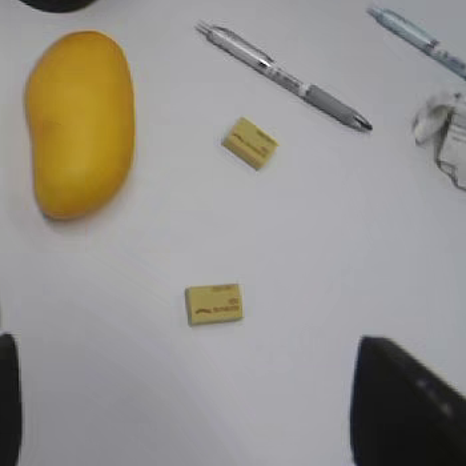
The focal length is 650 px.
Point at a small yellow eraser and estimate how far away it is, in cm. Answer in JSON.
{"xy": [216, 304], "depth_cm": 38.5}
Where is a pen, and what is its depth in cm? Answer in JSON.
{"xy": [216, 35], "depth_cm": 45.9}
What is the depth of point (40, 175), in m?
0.364
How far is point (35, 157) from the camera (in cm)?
37.2
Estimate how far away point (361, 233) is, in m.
0.438
